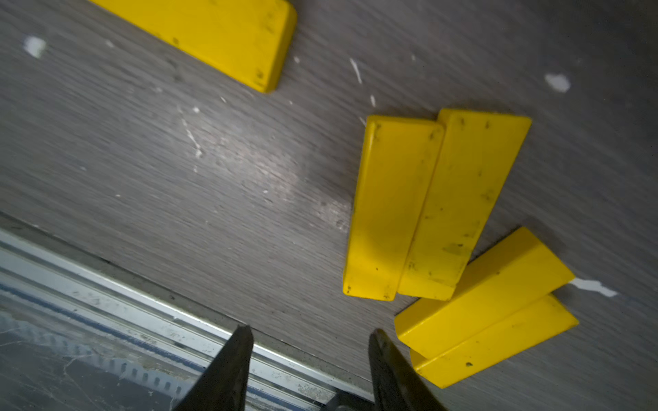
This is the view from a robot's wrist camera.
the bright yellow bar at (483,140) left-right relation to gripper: right
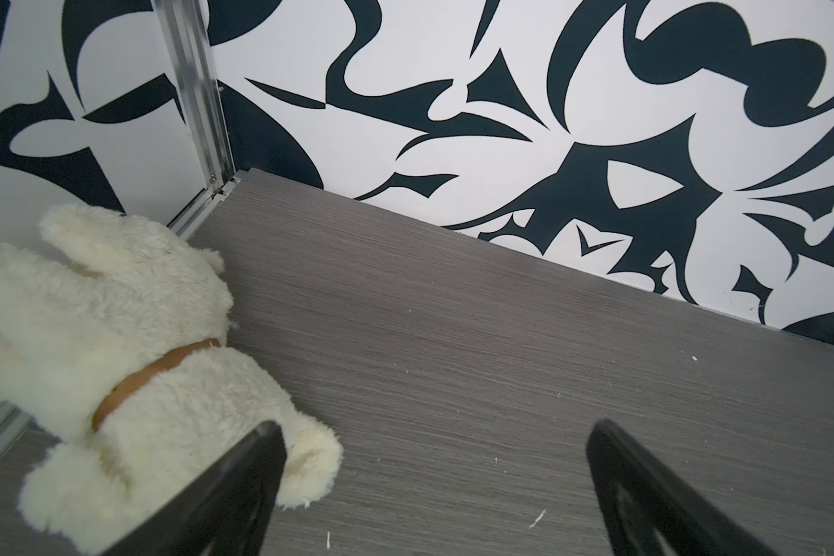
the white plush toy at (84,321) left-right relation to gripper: left
